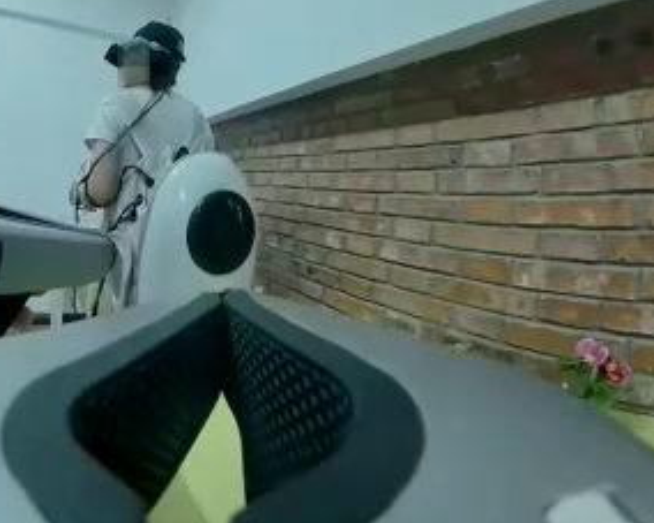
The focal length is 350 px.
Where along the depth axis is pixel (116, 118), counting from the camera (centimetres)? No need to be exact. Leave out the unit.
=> 72
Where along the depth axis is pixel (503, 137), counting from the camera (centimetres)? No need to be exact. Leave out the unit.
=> 70
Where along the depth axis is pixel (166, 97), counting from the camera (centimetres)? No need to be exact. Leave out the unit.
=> 81
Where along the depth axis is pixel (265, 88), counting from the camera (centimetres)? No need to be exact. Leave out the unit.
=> 108
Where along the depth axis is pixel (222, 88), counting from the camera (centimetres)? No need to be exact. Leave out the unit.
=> 132
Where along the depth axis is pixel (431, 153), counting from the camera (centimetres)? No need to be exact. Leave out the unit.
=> 83
